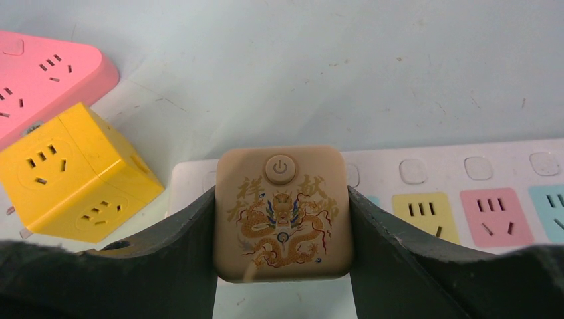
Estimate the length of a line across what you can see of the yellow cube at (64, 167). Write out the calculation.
Physical span ≈ 7.9 cm
Opposite edges: (35, 129), (112, 230)
Span in pixels = √((112 − 35)² + (230 − 129)²) = 127 px
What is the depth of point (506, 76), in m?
0.242
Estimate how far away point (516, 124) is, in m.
0.224
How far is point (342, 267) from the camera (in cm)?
10.8
